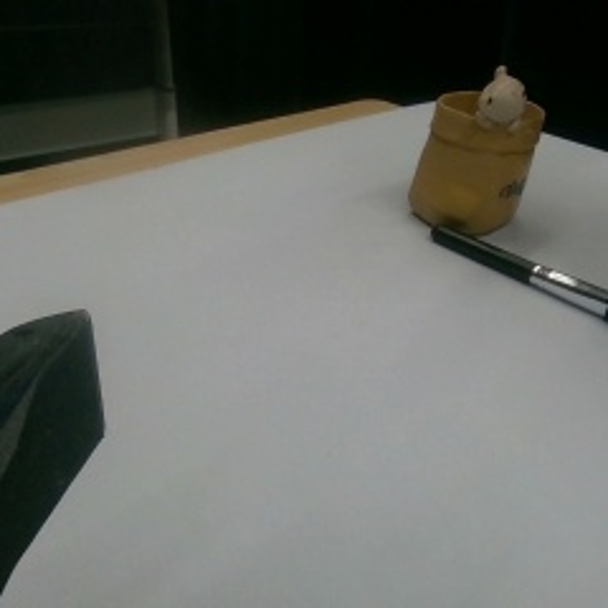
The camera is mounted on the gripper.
I want to know how far the cup is from the camera. Answer in centimeters. No need to be exact. Number only. 35
Does the cup measure less than 3 centimeters from side to side? nope
Please tell me how long the cup is. Answer in centimeters. No need to be exact. Number only. 10
